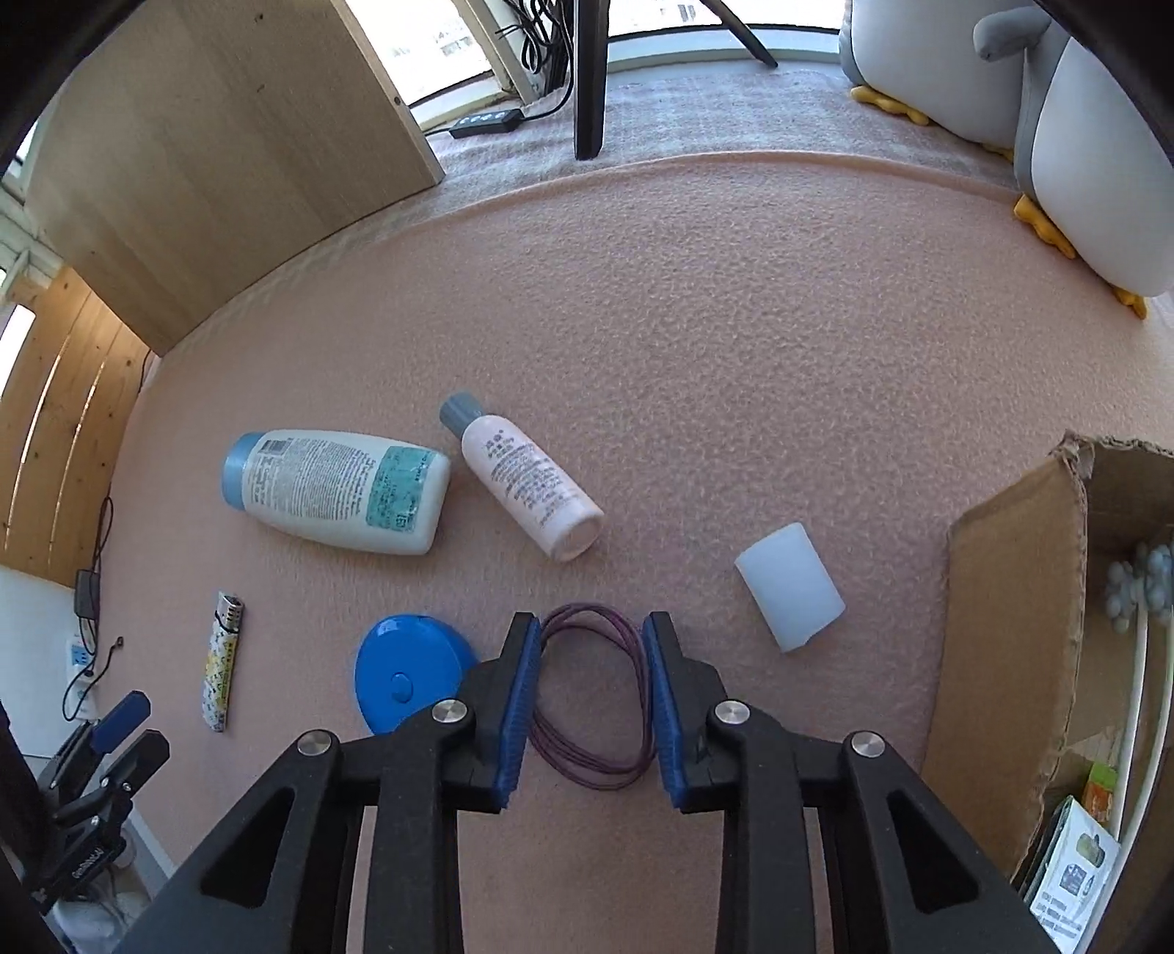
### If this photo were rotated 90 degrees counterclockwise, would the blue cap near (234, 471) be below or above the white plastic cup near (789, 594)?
below

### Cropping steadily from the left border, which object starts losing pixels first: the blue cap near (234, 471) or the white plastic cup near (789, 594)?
the blue cap

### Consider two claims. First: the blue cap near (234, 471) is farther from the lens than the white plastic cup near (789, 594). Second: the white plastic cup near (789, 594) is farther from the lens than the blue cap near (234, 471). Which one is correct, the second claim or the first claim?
the first claim

